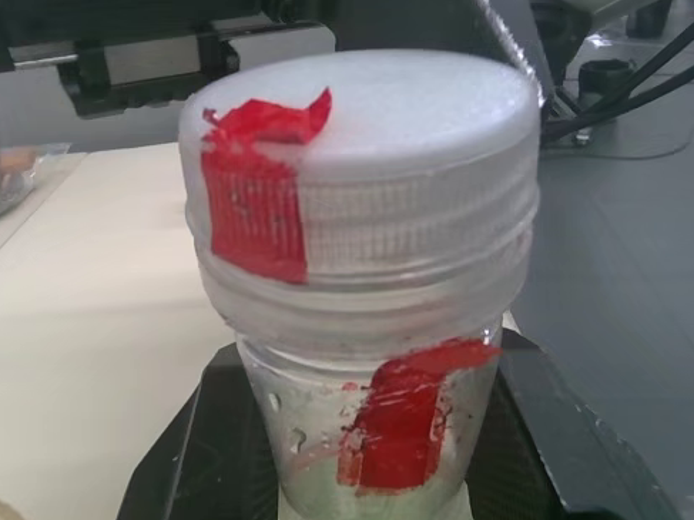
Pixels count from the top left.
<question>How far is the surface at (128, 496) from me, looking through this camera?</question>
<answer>0.06 m.</answer>
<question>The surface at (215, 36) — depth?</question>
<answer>0.11 m.</answer>
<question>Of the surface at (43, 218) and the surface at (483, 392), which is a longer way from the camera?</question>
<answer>The surface at (43, 218).</answer>
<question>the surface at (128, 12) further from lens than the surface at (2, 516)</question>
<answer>No.</answer>
